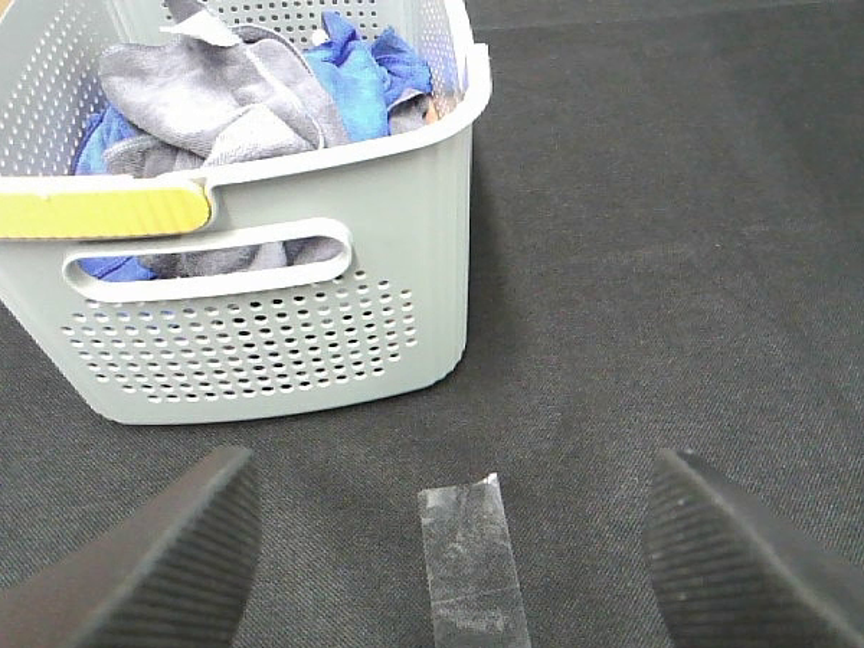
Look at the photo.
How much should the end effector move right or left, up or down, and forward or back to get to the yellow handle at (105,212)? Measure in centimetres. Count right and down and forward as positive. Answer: [-13.2, -1.1, 17.1]
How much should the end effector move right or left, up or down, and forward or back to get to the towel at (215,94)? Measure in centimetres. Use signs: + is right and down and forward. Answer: [-14.4, -4.2, 36.6]
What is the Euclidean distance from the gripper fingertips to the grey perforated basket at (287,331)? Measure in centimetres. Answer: 25.4
